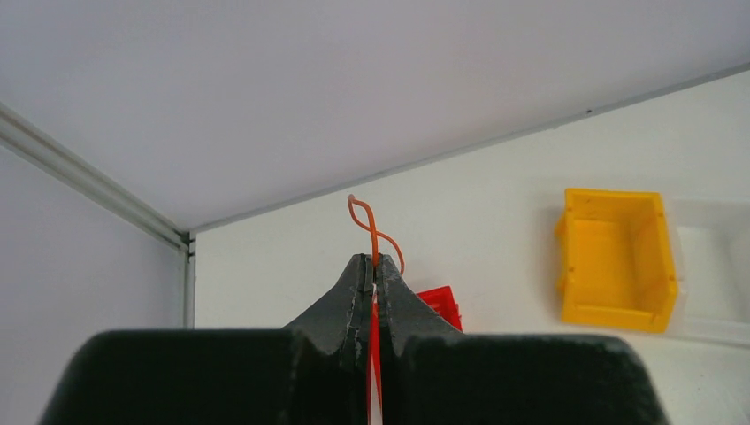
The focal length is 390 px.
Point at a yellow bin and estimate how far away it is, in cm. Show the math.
Position in the image: (618, 276)
Endpoints: (613, 326), (620, 191)
Size in the image = sqrt((620 - 613)**2 + (326 - 191)**2) = 135 px
Actual size ~ 18.4 cm
Depth = focal length * actual size / size in the image = 390 * 18.4 / 135 = 53.2 cm
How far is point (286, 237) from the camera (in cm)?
69.0
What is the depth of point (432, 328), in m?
0.08
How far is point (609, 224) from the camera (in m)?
0.59
